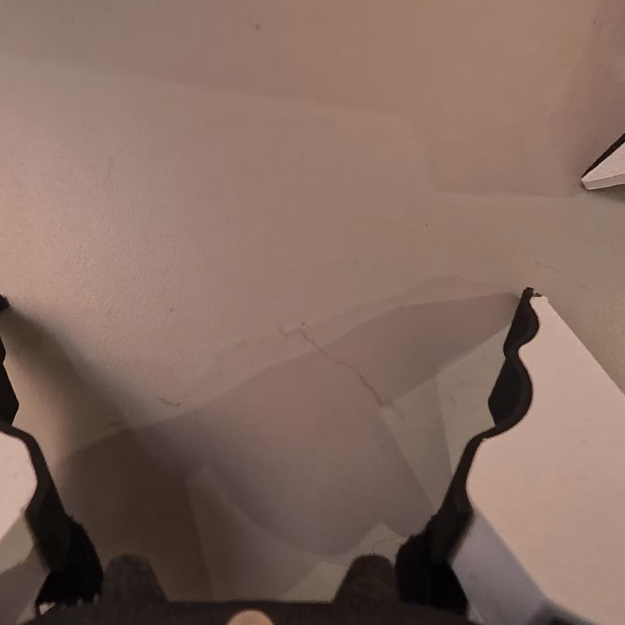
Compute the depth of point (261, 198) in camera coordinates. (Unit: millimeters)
140mm
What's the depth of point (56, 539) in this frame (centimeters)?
6.8cm
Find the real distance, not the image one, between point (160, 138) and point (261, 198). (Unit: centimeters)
3.7cm
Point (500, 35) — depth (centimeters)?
15.6cm
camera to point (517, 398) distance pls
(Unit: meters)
0.095m
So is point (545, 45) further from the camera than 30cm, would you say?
no
